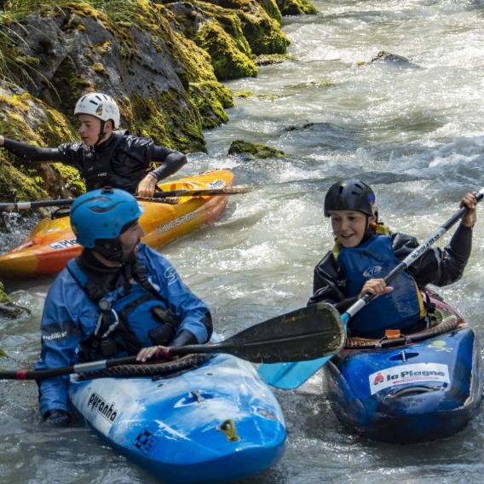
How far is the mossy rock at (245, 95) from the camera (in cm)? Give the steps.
Edge pixels: (235, 95), (253, 94)
Real size ≈ 29.9 cm
Size in the image = √((253 − 235)² + (95 − 94)²) = 18 px
Focal length ≈ 1740 px
Distance = focal length × real size ÷ size in the image = 1740 × 29.9 ÷ 18 = 2890.3 cm
